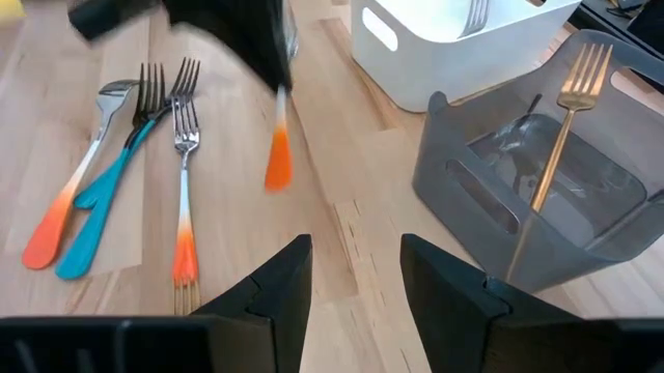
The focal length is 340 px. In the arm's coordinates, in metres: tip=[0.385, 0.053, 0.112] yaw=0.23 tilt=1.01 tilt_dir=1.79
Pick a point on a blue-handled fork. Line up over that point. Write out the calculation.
Blue-handled fork: at (93, 200)
Where the gripper would land: (342, 339)
Error right in the image: about -0.188 m
Error up in the image: about 0.094 m
Image right, in the arm's axes = (cos(yaw), sin(yaw)) = (cos(0.23), sin(0.23)) = (0.974, 0.228)
Image up, in the arm's axes = (-sin(yaw), cos(yaw)) = (-0.228, 0.974)
Move = error right * image right + error up * image up = -0.188 * (0.974, 0.228) + 0.094 * (-0.228, 0.974) = (-0.205, 0.049) m
Target = tip + move = (0.385, 0.053) + (-0.205, 0.049) = (0.180, 0.102) m
Length of the move = sqrt((-0.205)^2 + 0.049^2) = 0.211 m
Lined up before moving (within 0.02 m)? 0.211 >= 0.02, so no
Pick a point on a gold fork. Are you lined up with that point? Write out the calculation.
Gold fork: at (584, 82)
Where the gripper would land: (342, 339)
Error right in the image: about 0.195 m
Error up in the image: about 0.180 m
Image right, in the arm's axes = (cos(yaw), sin(yaw)) = (cos(0.23), sin(0.23)) = (0.974, 0.228)
Image up, in the arm's axes = (-sin(yaw), cos(yaw)) = (-0.228, 0.974)
Move = error right * image right + error up * image up = 0.195 * (0.974, 0.228) + 0.180 * (-0.228, 0.974) = (0.149, 0.220) m
Target = tip + move = (0.385, 0.053) + (0.149, 0.220) = (0.534, 0.273) m
Length of the move = sqrt(0.149^2 + 0.220^2) = 0.266 m
Lined up (within 0.02 m)? 0.266 >= 0.02, so no
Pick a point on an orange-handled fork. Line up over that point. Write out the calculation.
Orange-handled fork: at (39, 253)
Where the gripper would land: (342, 339)
Error right in the image: about -0.208 m
Error up in the image: about 0.051 m
Image right, in the arm's axes = (cos(yaw), sin(yaw)) = (cos(0.23), sin(0.23)) = (0.974, 0.228)
Image up, in the arm's axes = (-sin(yaw), cos(yaw)) = (-0.228, 0.974)
Move = error right * image right + error up * image up = -0.208 * (0.974, 0.228) + 0.051 * (-0.228, 0.974) = (-0.214, 0.002) m
Target = tip + move = (0.385, 0.053) + (-0.214, 0.002) = (0.171, 0.055) m
Length of the move = sqrt((-0.214)^2 + 0.002^2) = 0.214 m
Lined up before moving (within 0.02 m)? 0.214 >= 0.02, so no
